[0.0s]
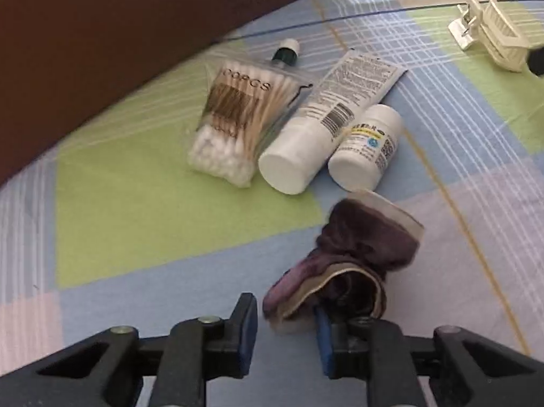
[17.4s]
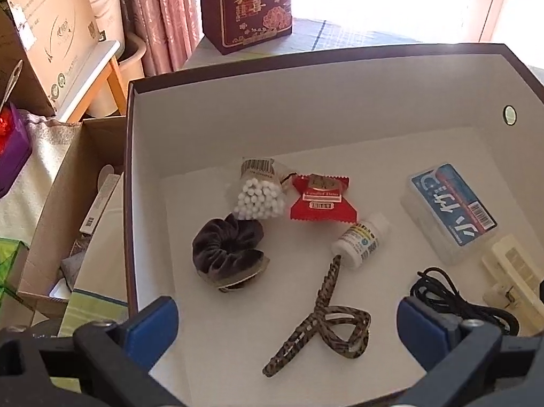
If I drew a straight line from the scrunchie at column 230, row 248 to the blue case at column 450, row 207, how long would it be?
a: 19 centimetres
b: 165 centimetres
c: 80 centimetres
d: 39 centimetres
a
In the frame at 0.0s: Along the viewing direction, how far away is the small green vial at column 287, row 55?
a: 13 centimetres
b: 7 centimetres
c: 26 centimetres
c
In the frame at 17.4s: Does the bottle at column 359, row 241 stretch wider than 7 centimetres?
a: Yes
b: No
b
